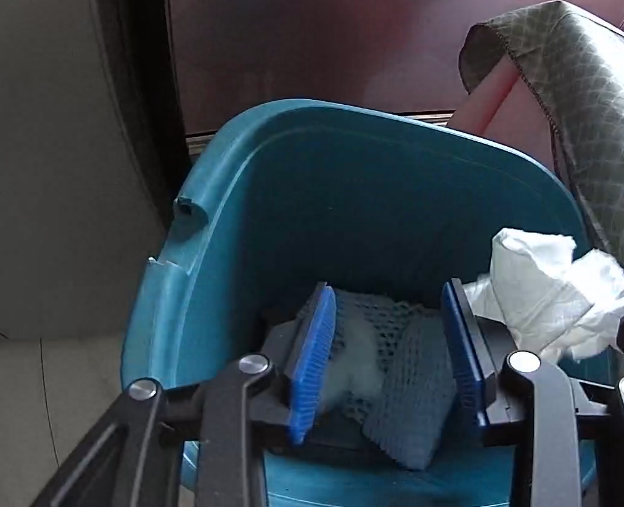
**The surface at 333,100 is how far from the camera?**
48.2cm

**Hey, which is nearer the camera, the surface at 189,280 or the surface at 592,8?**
The surface at 189,280

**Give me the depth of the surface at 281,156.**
20.4cm

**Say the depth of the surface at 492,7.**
37.4cm

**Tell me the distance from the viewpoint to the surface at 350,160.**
20.7cm

